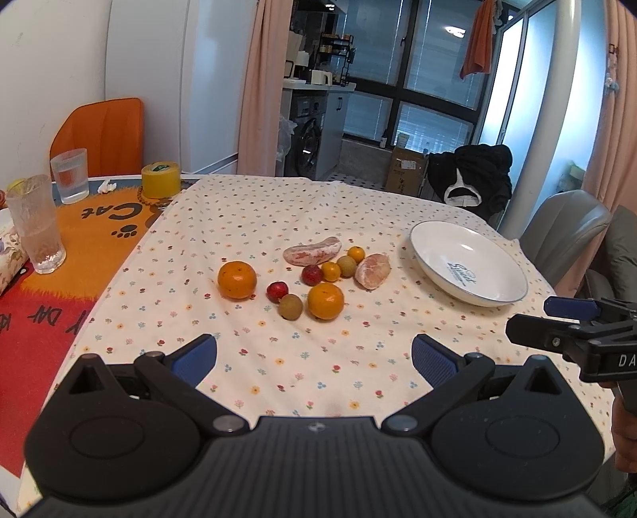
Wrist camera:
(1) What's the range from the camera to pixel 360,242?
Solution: 45.5 centimetres
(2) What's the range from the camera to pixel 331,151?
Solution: 252.3 centimetres
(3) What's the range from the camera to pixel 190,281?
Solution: 32.3 centimetres
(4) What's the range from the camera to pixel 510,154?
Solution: 117.2 centimetres
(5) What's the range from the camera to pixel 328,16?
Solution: 212.9 centimetres
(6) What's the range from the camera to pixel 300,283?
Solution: 35.8 centimetres
